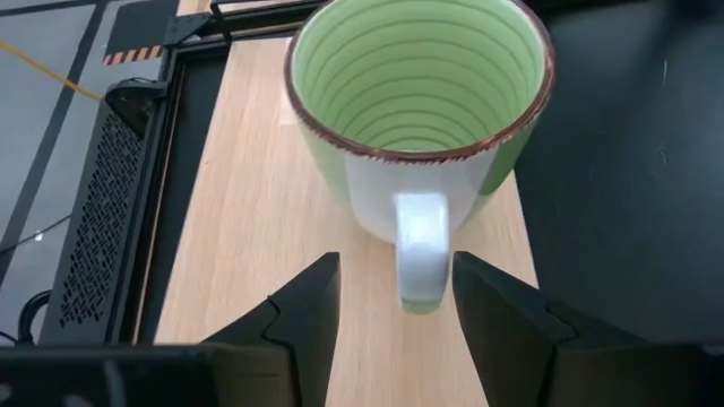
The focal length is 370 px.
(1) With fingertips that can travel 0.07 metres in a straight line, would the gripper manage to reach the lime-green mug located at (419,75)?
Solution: no
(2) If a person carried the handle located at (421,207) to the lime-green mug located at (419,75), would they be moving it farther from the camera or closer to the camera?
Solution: farther
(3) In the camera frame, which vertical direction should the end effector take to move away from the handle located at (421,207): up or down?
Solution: down
